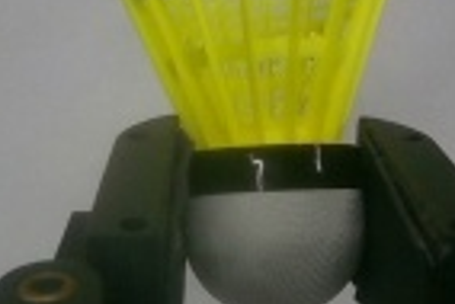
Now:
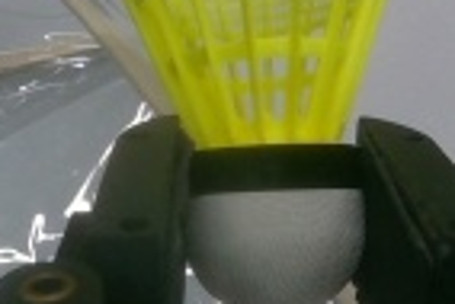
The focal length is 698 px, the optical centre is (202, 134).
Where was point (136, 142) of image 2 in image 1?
on the gripper
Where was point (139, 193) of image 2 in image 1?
on the gripper
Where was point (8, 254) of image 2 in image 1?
out of view
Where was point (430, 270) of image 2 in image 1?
on the gripper
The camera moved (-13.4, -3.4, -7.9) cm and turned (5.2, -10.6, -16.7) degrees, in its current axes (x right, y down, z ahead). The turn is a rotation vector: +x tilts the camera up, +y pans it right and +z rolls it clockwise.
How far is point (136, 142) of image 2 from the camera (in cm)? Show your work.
In image 1: it moves with the camera, so can't triangulate
Depth ≈ 10.3 cm
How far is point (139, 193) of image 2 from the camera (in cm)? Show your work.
In image 1: it moves with the camera, so can't triangulate
Depth ≈ 8.5 cm
